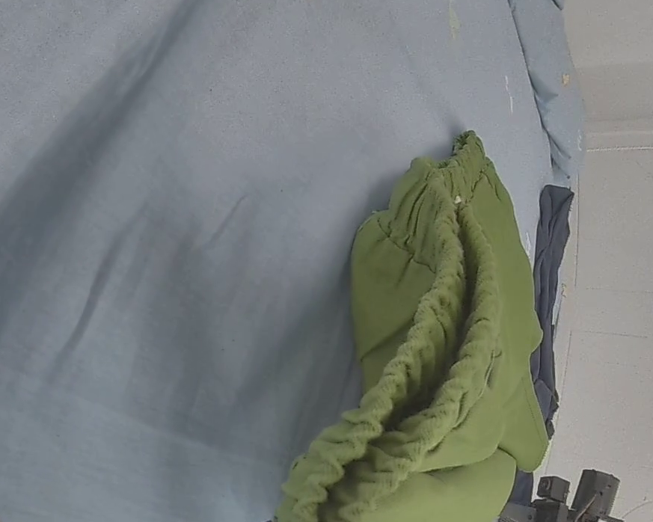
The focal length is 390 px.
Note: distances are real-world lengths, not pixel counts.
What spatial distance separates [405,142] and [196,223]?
5.96 inches

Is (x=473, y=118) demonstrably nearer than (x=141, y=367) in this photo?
No

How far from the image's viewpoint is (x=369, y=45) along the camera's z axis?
194mm

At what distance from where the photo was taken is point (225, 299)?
124 millimetres

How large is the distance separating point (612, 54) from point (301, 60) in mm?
1987

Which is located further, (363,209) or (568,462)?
(568,462)

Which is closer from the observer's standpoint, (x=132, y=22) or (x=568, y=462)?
(x=132, y=22)

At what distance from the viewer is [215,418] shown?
0.389ft

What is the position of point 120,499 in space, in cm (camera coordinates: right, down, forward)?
(-5.9, 6.7, 8.8)

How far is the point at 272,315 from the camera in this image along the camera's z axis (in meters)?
0.14

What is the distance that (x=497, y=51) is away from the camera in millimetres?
445

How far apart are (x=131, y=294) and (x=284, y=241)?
0.06m

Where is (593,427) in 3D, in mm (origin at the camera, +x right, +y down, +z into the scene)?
(681, 389, 808)

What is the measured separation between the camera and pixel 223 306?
0.404 feet

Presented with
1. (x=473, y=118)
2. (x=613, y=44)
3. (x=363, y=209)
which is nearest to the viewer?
(x=363, y=209)

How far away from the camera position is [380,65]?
203mm

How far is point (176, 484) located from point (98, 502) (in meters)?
0.03

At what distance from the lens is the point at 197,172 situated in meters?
0.12

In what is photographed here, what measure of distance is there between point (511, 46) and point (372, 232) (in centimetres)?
54.2

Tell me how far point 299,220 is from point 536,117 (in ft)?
2.41

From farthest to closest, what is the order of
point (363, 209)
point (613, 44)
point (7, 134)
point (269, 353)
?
point (613, 44) > point (363, 209) > point (269, 353) > point (7, 134)

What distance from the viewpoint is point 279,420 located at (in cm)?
14.2

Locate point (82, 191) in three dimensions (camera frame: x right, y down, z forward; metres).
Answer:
(-0.060, -0.019, 0.087)
